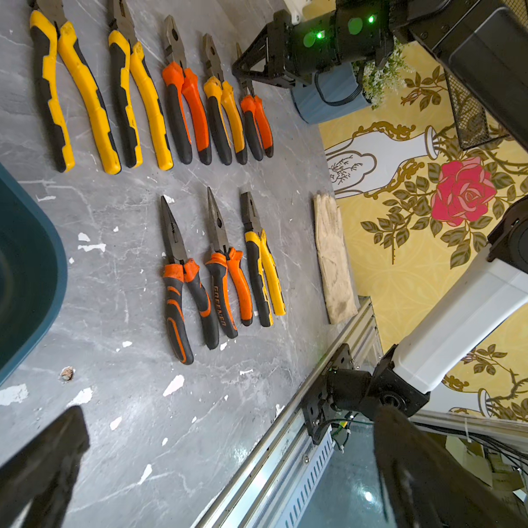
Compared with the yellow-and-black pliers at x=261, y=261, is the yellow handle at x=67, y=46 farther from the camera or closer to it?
Closer
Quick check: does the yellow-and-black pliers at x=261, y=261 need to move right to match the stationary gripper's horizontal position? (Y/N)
N
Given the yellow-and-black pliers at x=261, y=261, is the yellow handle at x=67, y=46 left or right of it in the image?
Left
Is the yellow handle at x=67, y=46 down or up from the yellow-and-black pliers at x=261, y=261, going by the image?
Up
